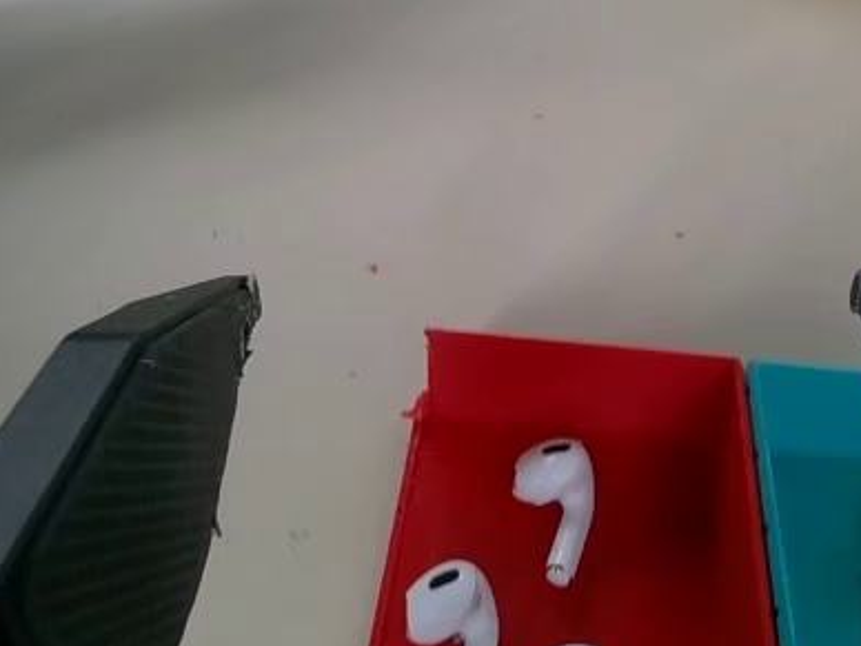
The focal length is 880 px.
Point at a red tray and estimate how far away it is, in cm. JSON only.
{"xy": [671, 598], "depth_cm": 18.4}
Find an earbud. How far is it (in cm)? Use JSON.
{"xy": [449, 600], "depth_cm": 16.9}
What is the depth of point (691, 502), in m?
0.200
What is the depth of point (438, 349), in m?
0.196
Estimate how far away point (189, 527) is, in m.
0.081
